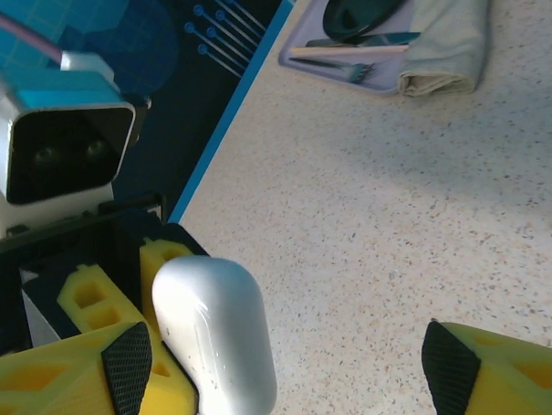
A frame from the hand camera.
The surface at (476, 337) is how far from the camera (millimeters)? 77 millimeters
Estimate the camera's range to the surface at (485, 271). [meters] 0.269 meters
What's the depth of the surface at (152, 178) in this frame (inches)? 28.3 inches
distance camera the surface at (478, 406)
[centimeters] 6.7 centimeters
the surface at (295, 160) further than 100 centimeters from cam no
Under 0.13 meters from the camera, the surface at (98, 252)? no
